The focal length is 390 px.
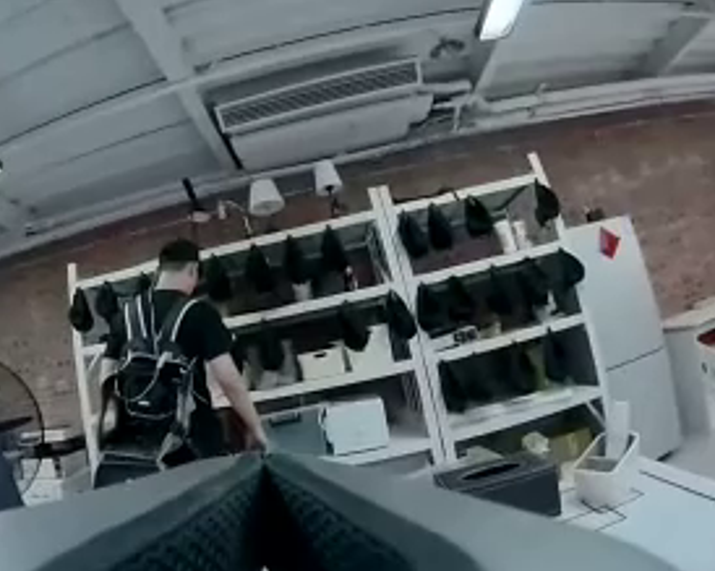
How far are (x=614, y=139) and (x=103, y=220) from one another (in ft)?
14.924

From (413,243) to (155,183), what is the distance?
2335mm

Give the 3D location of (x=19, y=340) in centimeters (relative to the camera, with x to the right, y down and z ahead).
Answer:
(-300.6, 53.8, 272.3)

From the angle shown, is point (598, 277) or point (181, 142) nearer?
point (598, 277)

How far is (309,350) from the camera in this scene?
2.664m

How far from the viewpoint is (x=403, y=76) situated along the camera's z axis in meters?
2.337

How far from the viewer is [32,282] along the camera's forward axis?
2819mm

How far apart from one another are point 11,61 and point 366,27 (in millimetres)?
2072

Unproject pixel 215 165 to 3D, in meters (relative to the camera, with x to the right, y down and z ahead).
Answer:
(-1.216, -1.061, 3.188)

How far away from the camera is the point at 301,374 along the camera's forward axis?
220.1cm

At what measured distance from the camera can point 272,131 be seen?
246.9 cm

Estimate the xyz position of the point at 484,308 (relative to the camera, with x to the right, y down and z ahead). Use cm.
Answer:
(71.9, 13.3, 226.4)

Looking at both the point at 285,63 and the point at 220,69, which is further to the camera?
the point at 285,63

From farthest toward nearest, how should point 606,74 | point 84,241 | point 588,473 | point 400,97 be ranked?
1. point 606,74
2. point 84,241
3. point 400,97
4. point 588,473

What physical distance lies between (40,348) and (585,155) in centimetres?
505.4

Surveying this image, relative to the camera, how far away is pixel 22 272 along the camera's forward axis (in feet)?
9.271

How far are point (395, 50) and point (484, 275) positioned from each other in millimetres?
1567

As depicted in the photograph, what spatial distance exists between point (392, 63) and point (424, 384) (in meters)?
1.897

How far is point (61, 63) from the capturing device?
1603 millimetres

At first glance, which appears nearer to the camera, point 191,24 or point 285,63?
point 191,24

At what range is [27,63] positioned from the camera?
4.868 feet

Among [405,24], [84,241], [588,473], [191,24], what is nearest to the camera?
[588,473]

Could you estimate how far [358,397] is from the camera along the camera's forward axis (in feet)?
7.459
